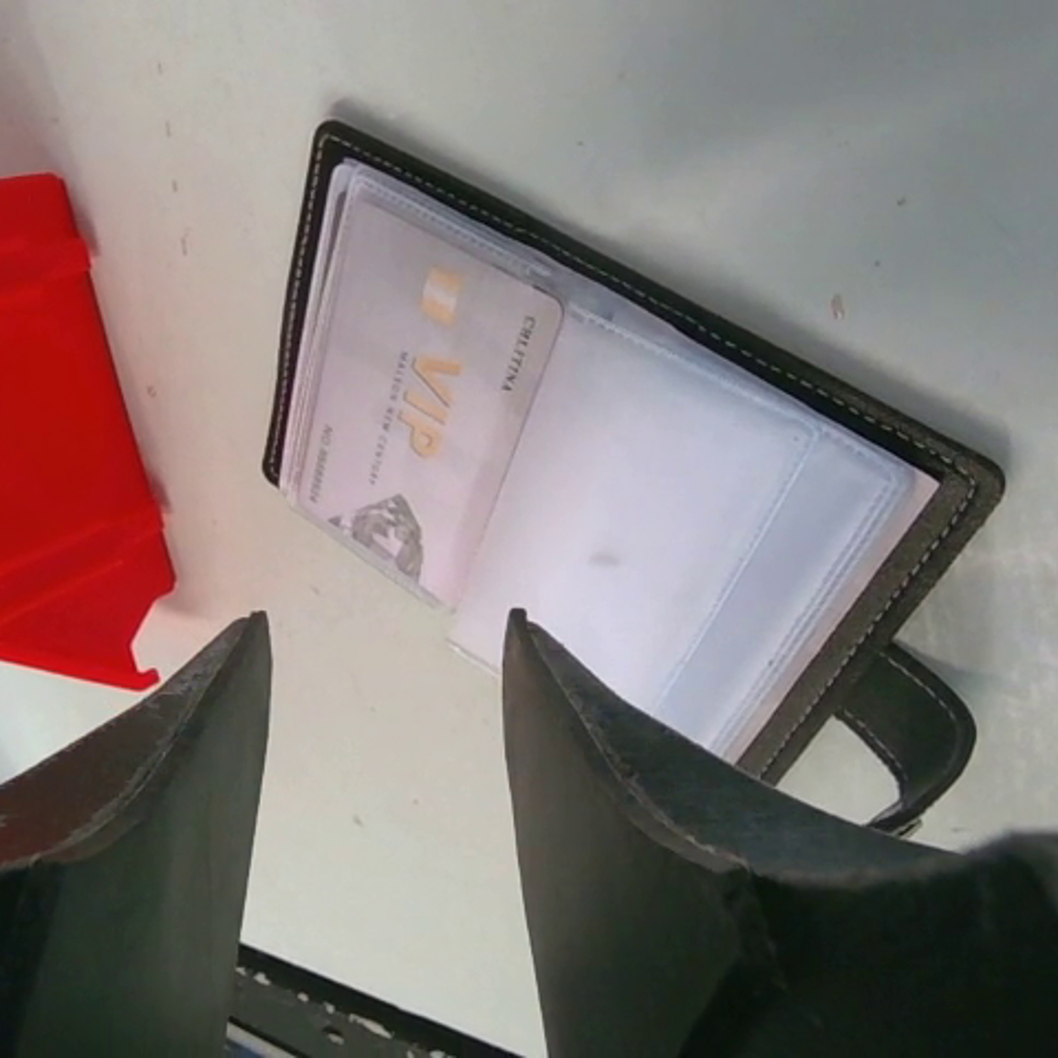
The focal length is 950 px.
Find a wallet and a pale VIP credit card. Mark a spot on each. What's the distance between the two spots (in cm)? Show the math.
Wallet: at (558, 446), depth ≈ 20.0 cm
Pale VIP credit card: at (435, 329), depth ≈ 20.9 cm
Difference across the image ≈ 3.7 cm
Depth difference = 20.9 - 20.0 = 0.9 cm
Total distance = sqrt(difference across the image^2 + depth difference^2) = sqrt(3.7^2 + 0.9^2) = 3.8 cm
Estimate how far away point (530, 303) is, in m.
0.191
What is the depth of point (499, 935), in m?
0.300
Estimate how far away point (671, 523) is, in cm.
19.0
